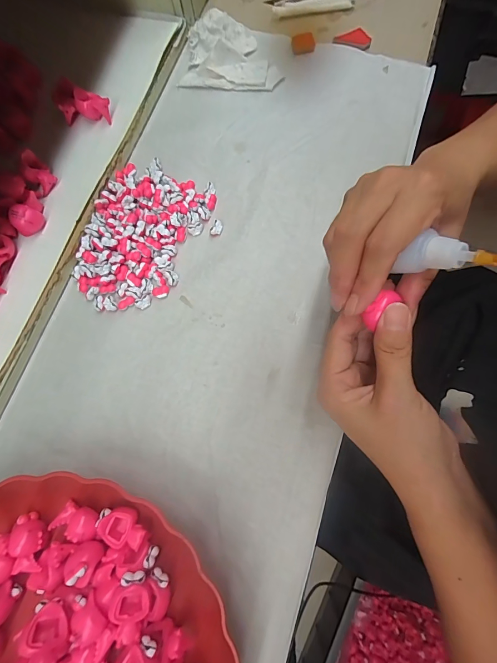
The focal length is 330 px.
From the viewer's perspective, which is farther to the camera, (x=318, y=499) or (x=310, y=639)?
(x=310, y=639)

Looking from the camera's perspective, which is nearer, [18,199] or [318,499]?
[318,499]

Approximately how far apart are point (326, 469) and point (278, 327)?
0.378ft

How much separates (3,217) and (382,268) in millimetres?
314

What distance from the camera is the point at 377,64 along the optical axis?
33.7 centimetres

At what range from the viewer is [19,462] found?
26.5cm

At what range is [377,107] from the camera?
324mm

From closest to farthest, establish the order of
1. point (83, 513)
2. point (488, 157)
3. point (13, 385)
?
point (488, 157) < point (83, 513) < point (13, 385)

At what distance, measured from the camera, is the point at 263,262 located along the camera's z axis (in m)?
0.291

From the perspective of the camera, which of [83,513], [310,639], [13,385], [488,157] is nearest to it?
[488,157]

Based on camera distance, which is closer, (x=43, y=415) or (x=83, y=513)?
(x=83, y=513)

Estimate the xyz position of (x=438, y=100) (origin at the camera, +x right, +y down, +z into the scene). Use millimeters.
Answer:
(363, -441, 630)

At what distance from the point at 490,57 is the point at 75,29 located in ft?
2.043

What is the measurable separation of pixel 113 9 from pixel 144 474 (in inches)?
18.43

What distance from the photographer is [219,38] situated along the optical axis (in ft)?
1.120

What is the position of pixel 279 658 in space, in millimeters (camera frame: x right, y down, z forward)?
(21, 223, 225)

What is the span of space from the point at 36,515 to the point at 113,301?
0.575 feet

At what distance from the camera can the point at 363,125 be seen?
320 mm

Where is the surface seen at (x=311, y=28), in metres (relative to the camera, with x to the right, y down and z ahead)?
(0.067, -0.323, 0.350)

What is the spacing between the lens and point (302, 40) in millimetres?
345

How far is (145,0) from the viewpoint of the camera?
337mm

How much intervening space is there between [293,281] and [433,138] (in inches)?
25.19

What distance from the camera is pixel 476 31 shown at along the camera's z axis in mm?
505
